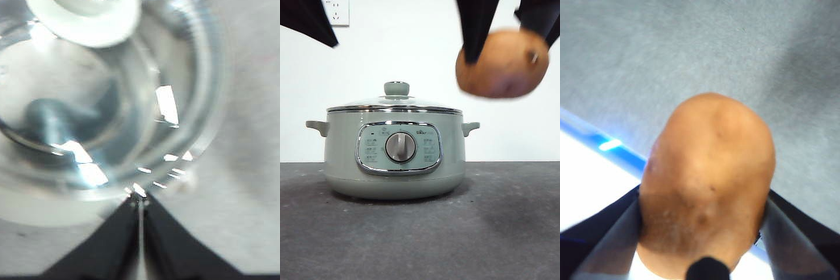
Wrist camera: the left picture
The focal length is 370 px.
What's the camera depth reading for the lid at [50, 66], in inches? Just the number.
14.3
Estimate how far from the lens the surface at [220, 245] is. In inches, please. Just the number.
15.2
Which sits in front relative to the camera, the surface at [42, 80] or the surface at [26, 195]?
surface at [26, 195]
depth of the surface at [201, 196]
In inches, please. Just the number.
15.6
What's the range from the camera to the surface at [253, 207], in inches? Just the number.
16.2
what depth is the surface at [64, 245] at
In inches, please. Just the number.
13.3
